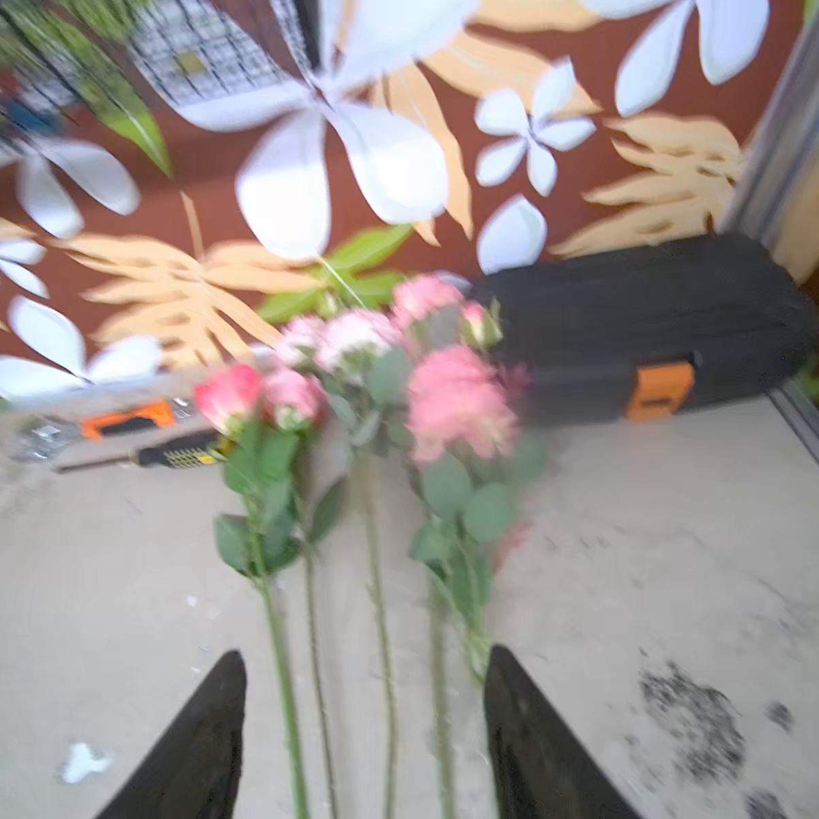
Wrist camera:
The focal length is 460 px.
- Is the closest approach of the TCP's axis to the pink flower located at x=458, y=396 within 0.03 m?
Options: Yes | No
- No
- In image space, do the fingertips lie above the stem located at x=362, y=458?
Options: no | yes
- no
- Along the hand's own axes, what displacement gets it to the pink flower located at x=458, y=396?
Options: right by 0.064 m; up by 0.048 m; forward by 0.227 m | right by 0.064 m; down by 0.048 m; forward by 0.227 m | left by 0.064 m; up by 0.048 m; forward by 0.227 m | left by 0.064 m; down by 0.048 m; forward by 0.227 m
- right by 0.064 m; down by 0.048 m; forward by 0.227 m
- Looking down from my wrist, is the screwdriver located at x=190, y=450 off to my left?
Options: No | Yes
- Yes
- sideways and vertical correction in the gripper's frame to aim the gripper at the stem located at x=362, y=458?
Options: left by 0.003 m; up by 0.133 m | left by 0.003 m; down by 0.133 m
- left by 0.003 m; down by 0.133 m
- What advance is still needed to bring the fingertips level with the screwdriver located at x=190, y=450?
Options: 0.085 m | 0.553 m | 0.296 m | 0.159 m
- 0.296 m
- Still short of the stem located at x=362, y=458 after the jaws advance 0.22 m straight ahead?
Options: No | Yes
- Yes
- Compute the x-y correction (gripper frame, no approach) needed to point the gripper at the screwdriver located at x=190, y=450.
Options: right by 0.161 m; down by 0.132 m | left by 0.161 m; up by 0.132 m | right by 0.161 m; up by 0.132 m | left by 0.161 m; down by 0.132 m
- left by 0.161 m; down by 0.132 m
